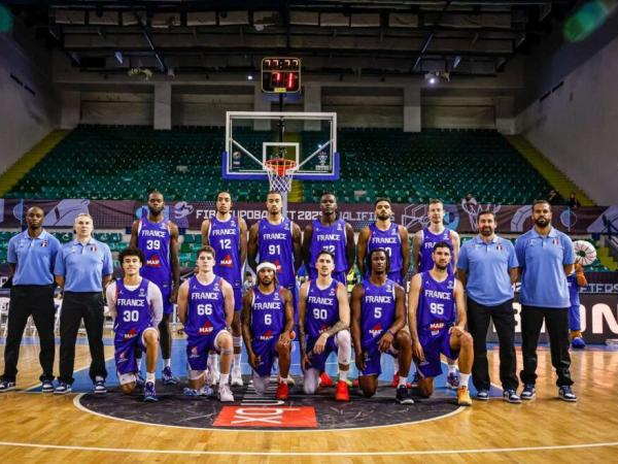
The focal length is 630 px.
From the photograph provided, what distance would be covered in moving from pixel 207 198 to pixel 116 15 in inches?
290

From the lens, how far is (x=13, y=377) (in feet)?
21.5

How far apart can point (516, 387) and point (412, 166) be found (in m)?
19.8

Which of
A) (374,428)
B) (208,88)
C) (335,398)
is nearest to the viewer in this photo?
(374,428)

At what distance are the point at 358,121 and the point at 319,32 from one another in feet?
23.9

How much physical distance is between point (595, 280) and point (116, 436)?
1515cm

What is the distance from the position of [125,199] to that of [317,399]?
15.7 m

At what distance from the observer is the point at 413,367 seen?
331 inches

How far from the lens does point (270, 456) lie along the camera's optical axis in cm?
398

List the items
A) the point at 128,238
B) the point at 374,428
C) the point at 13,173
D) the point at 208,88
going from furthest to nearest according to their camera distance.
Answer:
the point at 208,88 → the point at 13,173 → the point at 128,238 → the point at 374,428

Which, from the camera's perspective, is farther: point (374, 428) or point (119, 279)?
point (119, 279)

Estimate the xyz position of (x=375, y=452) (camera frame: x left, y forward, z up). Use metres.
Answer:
(-0.44, 4.12, -1.44)

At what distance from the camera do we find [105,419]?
509 centimetres

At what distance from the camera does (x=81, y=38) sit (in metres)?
25.0

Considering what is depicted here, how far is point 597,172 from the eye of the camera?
21816 millimetres

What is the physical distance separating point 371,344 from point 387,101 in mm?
25724

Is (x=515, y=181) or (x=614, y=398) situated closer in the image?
(x=614, y=398)

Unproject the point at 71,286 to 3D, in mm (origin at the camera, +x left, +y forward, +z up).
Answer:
(2473, 6460, -563)

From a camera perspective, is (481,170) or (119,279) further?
(481,170)

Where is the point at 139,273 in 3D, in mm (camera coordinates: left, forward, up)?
(1862, 6835, -458)

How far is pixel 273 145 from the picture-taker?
1361 centimetres

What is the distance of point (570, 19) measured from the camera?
75.6 ft

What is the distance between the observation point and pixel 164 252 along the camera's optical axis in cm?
712
